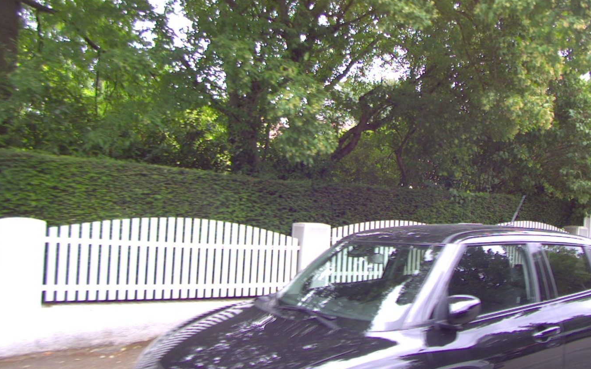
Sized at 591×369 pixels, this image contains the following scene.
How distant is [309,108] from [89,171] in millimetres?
2682

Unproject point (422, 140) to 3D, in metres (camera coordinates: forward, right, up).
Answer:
(8.41, 2.44, 0.81)

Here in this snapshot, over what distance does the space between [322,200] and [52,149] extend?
13.2ft

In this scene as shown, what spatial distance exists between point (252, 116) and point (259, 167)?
34.2 inches

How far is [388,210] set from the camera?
7.44 m

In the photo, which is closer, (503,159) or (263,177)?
(263,177)

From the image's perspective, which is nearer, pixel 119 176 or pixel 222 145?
pixel 119 176

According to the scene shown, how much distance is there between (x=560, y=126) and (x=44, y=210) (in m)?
9.30

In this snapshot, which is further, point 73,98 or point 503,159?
point 503,159

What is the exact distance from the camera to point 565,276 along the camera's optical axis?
3269mm

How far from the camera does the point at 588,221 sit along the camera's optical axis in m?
9.87

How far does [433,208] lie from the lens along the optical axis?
8.03m

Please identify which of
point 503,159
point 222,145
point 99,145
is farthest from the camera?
point 503,159

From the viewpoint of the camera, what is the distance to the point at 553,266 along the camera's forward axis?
330 cm

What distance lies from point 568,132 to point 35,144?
9.61m

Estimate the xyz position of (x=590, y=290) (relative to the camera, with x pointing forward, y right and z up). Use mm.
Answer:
(2944, 2040, -704)

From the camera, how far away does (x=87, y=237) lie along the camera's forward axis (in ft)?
16.5

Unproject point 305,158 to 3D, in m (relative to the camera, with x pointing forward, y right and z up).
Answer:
(5.42, 0.13, 0.31)

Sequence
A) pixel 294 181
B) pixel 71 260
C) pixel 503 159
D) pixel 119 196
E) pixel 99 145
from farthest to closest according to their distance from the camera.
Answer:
1. pixel 503 159
2. pixel 294 181
3. pixel 99 145
4. pixel 119 196
5. pixel 71 260

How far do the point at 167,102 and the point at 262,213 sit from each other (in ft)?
6.46

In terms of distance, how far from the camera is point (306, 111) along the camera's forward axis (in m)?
5.21

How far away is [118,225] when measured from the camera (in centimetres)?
521

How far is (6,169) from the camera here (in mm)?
4700
